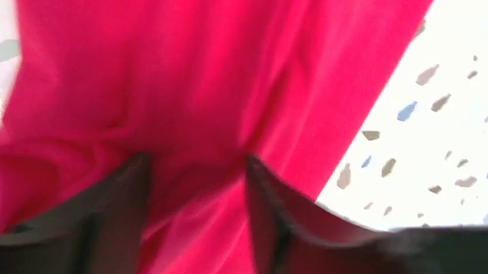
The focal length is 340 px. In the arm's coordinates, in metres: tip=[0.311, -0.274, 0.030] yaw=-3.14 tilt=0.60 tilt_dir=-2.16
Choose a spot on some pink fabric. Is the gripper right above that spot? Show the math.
Pink fabric: pixel (204, 29)
Spot straight below the gripper: (192, 152)
Error right in the image ≈ 0.006 m
Error up in the image ≈ 0.054 m
Image right, in the arm's axes = (cos(yaw), sin(yaw)) = (cos(-3.14), sin(-3.14)) = (-1.000, -0.002)
Image up, in the arm's axes = (-sin(yaw), cos(yaw)) = (0.002, -1.000)
Move = error right × image right + error up × image up = 0.006 × (-1.000, -0.002) + 0.054 × (0.002, -1.000) = (-0.006, -0.054) m
Target = tip + move = (0.311, -0.274) + (-0.006, -0.054) = (0.305, -0.328) m
Length of the move = √((-0.006)² + (-0.054)²) = 0.054 m
Lined up (within 0.02 m)? 0.054 ≥ 0.02, so no
